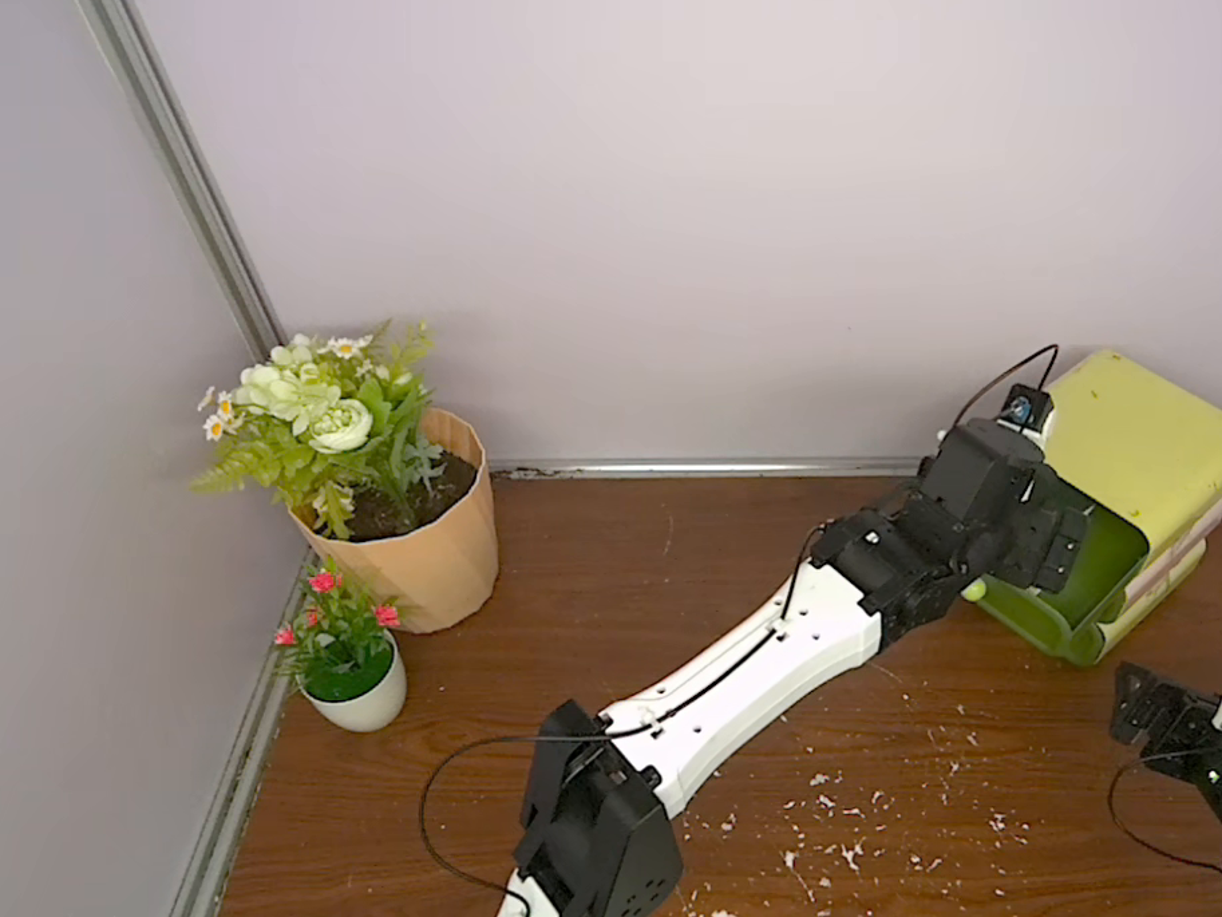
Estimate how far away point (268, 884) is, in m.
0.918
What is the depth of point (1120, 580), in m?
0.878
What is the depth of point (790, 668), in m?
0.583
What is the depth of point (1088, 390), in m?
0.992
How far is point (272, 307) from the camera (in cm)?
108.5
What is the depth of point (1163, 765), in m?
0.762
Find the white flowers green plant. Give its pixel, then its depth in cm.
(340, 427), 84.4 cm
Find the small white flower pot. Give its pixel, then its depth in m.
(374, 707), 0.949 m
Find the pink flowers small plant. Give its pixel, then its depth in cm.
(340, 645), 95.4 cm
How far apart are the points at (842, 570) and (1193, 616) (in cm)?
64.9
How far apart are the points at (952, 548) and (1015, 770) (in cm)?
41.9
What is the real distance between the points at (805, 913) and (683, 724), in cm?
40.4
